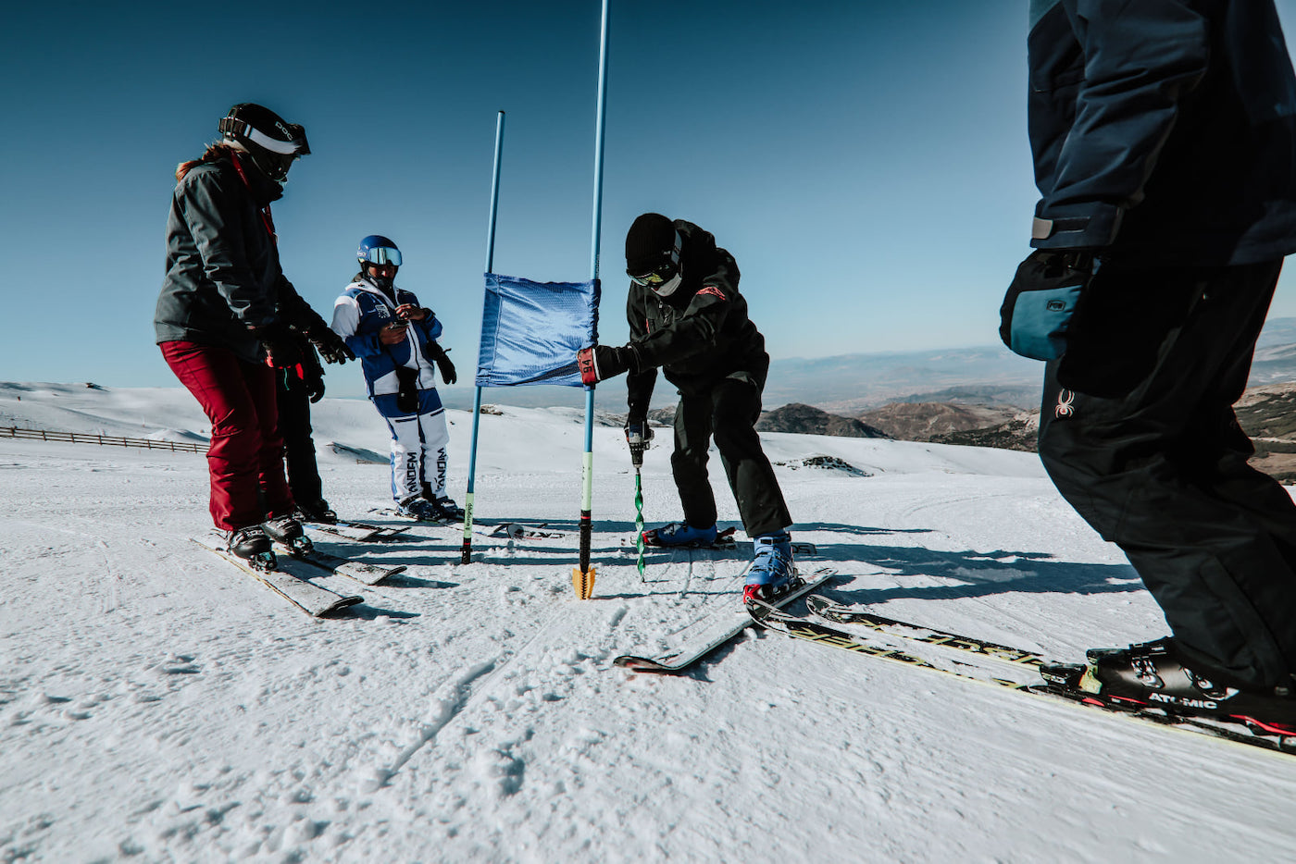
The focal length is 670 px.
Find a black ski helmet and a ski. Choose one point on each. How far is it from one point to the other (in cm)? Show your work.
Black ski helmet: pixel (265, 138), depth ~ 225.5 cm
Ski: pixel (920, 634), depth ~ 174.5 cm
Offset across the image ~ 249.9 cm
Depth offset = 225.5 - 174.5 = 51.0 cm
Distance = sqrt(offset across the image**2 + depth offset**2) = sqrt(249.9**2 + 51.0**2) = 255.1 cm
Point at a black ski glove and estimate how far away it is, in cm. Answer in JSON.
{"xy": [1043, 302], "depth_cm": 135.6}
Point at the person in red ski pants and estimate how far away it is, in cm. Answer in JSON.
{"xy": [239, 317], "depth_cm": 213.4}
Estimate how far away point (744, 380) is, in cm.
225.6
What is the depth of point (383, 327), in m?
3.330
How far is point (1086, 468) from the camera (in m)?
1.377
